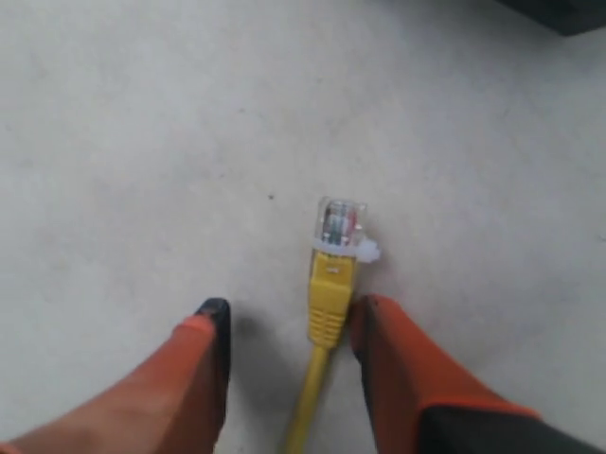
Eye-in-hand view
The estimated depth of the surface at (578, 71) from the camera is 11.5 cm.
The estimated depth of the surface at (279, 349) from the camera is 13.2 cm.
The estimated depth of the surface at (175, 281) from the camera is 13.0 cm.
